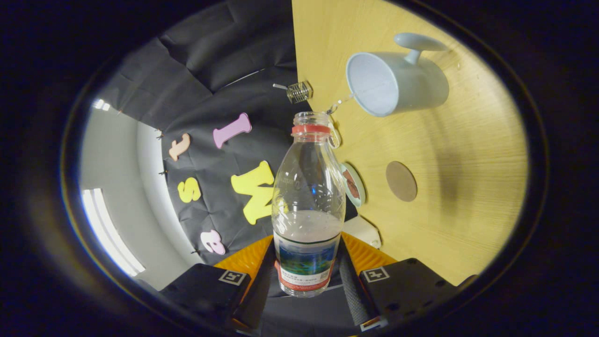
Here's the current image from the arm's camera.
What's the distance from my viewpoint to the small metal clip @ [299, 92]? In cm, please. 58 cm.
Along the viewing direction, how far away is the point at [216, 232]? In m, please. 0.91 m.
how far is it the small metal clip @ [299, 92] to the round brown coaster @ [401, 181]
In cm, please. 56 cm.
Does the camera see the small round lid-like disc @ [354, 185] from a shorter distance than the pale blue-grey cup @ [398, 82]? No.
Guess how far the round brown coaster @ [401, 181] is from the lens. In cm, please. 32 cm.
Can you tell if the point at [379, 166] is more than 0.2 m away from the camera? Yes.
